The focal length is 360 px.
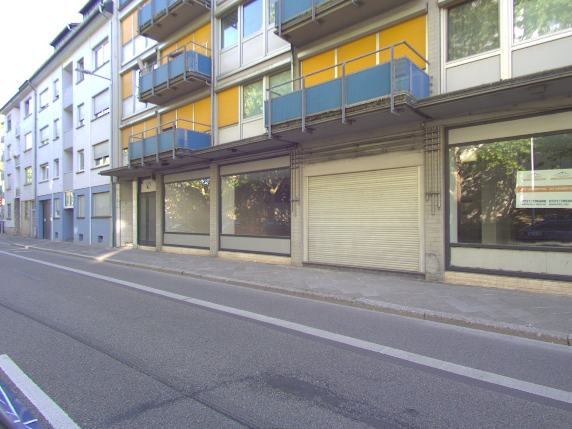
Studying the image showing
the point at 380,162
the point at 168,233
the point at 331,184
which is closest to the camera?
the point at 380,162

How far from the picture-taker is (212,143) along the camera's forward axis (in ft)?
43.0

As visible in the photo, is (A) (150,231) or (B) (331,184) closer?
(B) (331,184)

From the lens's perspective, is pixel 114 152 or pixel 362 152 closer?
pixel 362 152

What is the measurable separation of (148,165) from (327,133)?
26.4ft

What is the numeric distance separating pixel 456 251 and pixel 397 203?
1686 mm

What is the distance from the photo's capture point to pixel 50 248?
67.3 ft

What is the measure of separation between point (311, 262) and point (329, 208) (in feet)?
5.36

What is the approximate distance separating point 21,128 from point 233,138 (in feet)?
97.4

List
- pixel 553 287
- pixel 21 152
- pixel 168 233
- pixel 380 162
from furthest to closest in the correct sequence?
pixel 21 152 → pixel 168 233 → pixel 380 162 → pixel 553 287

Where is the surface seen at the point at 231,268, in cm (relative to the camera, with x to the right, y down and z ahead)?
(-165, 158, 1069)

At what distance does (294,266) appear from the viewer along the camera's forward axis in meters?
10.6

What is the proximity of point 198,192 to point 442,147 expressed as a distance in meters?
12.1

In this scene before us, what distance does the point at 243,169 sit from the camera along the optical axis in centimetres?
1222

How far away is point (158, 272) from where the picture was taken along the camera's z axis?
11.0 m

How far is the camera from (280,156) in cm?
1104

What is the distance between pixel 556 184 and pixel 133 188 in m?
16.4

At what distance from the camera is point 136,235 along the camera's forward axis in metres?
17.2

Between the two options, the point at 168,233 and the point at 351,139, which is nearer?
the point at 351,139

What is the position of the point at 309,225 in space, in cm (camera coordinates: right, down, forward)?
(67, 32, 1035)

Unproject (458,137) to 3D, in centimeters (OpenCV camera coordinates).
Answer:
(372, -161, 769)

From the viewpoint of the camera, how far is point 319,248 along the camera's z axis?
10.1 metres

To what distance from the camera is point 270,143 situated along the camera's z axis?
10.5 metres
